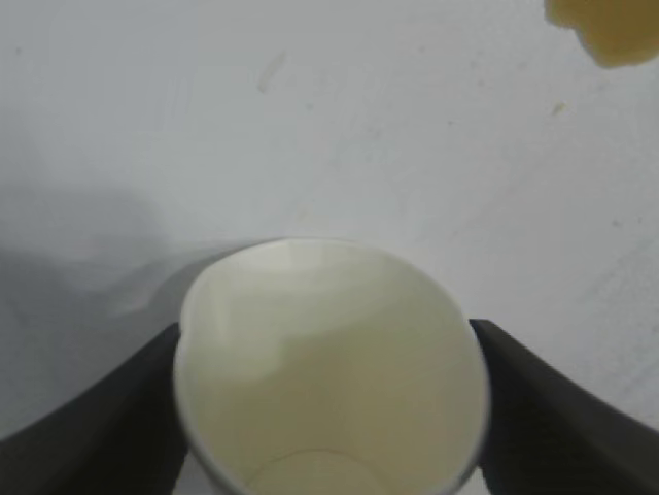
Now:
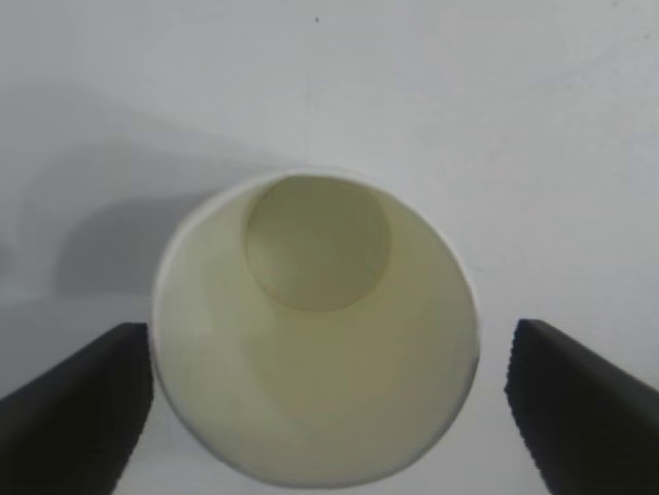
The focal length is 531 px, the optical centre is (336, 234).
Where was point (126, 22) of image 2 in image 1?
out of view
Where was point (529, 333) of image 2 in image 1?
on the gripper
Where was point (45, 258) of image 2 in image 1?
out of view
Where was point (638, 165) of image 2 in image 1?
[464, 226]
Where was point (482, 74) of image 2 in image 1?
[229, 193]
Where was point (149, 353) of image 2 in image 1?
on the gripper
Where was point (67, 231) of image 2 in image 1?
out of view
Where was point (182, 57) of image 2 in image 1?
out of view
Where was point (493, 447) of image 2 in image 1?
out of view
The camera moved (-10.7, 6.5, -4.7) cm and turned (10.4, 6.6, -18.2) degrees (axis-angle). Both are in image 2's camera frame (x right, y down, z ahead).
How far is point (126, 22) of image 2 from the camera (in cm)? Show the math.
In image 1: out of view, so can't triangulate
Estimated depth ≈ 19.7 cm
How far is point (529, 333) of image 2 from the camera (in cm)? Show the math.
In image 1: it moves with the camera, so can't triangulate
Estimated depth ≈ 11.3 cm
